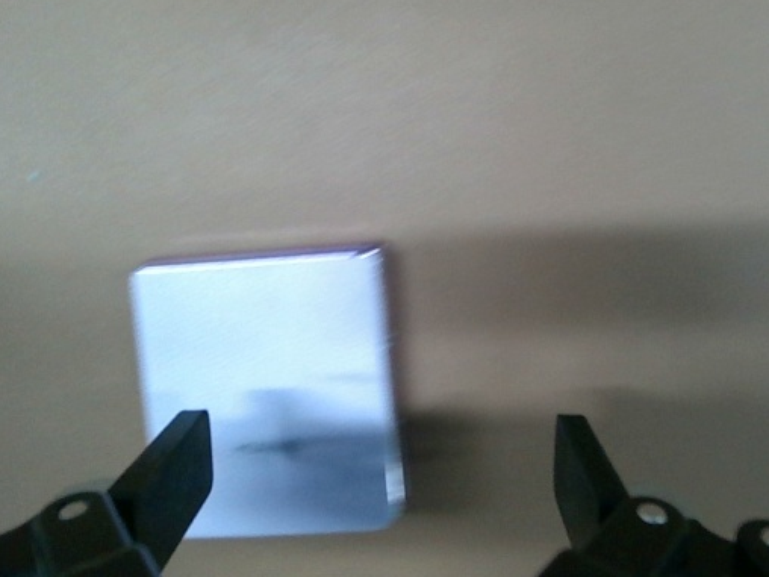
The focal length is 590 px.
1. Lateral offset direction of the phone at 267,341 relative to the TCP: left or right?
Left
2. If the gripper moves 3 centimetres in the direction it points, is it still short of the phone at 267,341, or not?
No
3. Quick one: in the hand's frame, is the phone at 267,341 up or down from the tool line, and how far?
2.2 centimetres up
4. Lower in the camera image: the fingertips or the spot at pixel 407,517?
The spot at pixel 407,517
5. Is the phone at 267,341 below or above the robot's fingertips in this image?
Above
